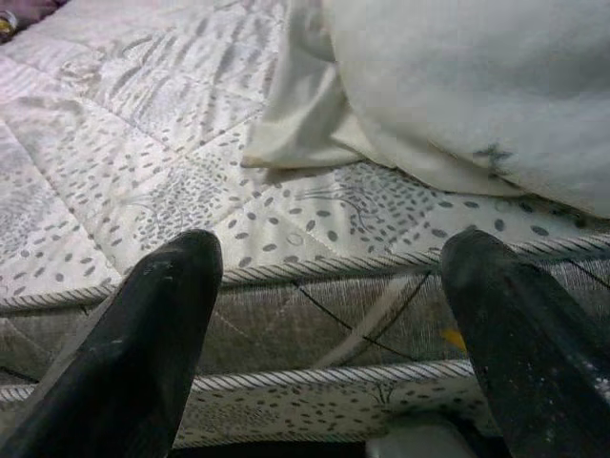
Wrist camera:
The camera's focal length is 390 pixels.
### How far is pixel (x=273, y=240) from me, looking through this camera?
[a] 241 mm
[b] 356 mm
a

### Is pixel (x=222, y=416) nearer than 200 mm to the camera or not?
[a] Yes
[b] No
b

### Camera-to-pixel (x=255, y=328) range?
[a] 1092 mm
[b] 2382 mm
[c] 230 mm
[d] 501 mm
c

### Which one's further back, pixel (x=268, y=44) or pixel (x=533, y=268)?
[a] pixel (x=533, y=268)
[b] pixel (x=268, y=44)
b

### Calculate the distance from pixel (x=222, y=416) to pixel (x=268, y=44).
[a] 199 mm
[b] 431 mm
b

